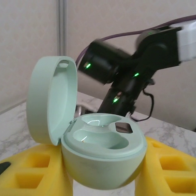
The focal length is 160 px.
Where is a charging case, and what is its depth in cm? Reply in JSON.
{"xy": [103, 163], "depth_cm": 5.6}
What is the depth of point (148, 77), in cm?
26.9
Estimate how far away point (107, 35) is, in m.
0.716
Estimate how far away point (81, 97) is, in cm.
78.0
